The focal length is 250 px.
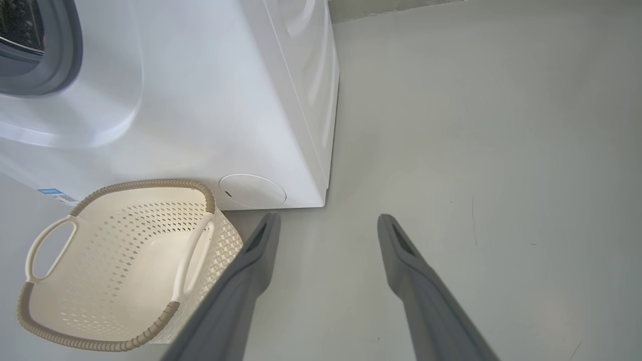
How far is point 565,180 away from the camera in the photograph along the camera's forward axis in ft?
1.190

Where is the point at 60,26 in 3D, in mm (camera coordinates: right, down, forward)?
(-235, -138, 203)

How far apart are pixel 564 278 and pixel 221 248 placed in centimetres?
45.4

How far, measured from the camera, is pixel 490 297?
12.14 inches

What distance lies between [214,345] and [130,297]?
0.547 meters

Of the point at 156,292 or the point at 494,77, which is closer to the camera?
the point at 156,292

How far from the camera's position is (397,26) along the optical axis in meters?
0.708

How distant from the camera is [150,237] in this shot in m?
0.496

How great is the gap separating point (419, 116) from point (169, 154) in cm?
45.4

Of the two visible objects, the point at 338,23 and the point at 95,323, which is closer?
the point at 95,323

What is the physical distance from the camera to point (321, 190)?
1.281ft

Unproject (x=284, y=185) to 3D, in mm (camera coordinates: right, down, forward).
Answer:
(-55, 10, 369)

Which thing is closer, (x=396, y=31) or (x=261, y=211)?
(x=261, y=211)

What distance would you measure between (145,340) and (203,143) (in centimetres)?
21.3

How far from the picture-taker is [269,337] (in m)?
0.347

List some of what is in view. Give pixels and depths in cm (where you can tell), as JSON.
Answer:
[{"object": "grey rubber ring", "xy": [64, 55]}, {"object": "washing machine", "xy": [201, 101], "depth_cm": 24.3}, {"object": "basket", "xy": [55, 321], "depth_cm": 33.0}]

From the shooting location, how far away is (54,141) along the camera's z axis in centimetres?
33.4

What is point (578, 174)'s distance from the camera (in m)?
0.362
